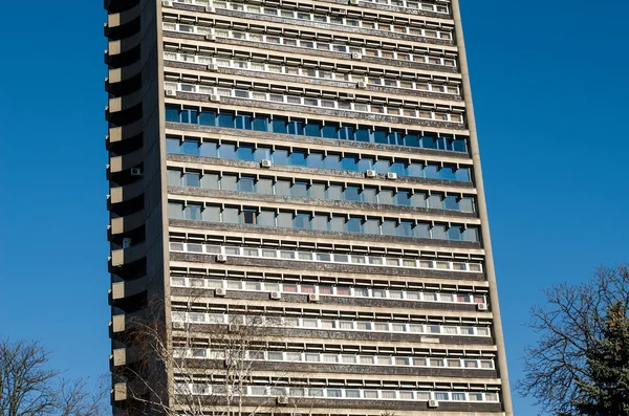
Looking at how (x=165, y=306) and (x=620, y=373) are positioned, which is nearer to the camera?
(x=620, y=373)

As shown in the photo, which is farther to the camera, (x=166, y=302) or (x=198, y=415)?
(x=166, y=302)

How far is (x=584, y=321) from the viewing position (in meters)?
62.8

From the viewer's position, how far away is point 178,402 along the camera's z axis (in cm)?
6475

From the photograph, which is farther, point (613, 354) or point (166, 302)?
point (166, 302)

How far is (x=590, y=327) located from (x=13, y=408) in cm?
3075

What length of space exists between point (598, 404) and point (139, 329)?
2621 centimetres

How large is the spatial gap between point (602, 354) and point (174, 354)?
1175 inches

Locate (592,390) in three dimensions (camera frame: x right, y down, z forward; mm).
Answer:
(13528, 8866, 58375)

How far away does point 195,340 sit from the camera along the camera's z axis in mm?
79750

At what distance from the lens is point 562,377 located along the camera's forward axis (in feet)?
206

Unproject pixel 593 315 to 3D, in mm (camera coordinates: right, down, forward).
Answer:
(14386, 5560, 61844)

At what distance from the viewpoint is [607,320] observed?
60.5 meters

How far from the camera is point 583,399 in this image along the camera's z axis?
194ft

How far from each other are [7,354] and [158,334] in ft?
27.2

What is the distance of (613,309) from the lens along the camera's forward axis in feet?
199

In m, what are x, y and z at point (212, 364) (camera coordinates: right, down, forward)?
(-6.57, 10.05, 77.25)

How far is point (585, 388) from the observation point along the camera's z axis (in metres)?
58.4

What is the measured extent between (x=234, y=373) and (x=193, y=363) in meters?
9.94

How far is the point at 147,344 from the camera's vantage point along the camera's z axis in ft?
235

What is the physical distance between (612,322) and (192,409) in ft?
69.6
